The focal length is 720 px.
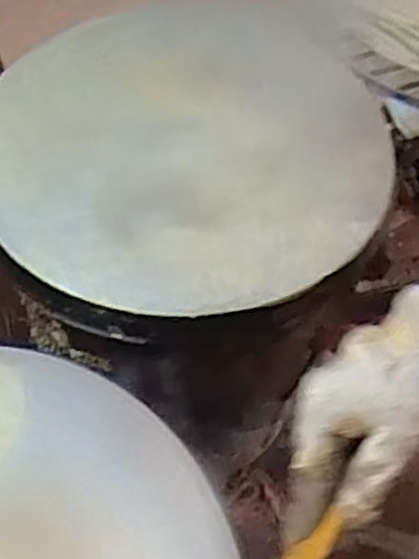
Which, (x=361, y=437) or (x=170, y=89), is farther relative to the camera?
(x=170, y=89)

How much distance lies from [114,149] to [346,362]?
0.964 feet

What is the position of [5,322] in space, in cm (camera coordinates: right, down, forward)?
(-38.5, 8.1, 134.5)

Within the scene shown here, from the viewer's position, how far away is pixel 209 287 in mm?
571

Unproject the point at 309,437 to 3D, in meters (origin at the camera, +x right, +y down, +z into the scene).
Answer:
(0.060, 0.094, 0.435)

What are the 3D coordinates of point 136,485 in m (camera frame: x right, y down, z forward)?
(-0.047, 0.133, 0.472)

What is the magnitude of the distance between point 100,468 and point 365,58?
21.74 inches

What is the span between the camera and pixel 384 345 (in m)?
0.44

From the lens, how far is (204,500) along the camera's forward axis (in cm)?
46.8

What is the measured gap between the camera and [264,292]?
1.871ft

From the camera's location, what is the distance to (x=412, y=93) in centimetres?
78.9

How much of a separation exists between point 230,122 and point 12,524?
0.39 m

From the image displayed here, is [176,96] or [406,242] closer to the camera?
[176,96]

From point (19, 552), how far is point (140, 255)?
23.6 centimetres

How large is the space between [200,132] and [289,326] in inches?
7.59

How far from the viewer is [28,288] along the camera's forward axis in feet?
1.91

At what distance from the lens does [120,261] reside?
1.877ft

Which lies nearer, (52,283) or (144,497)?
(144,497)

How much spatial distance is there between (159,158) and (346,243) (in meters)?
0.18

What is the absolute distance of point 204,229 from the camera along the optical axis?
59.7 centimetres

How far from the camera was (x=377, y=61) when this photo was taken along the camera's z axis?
0.80 m

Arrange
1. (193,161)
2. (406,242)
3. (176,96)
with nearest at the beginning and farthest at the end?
1. (193,161)
2. (176,96)
3. (406,242)

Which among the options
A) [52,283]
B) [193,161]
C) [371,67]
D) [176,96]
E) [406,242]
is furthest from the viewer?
[406,242]
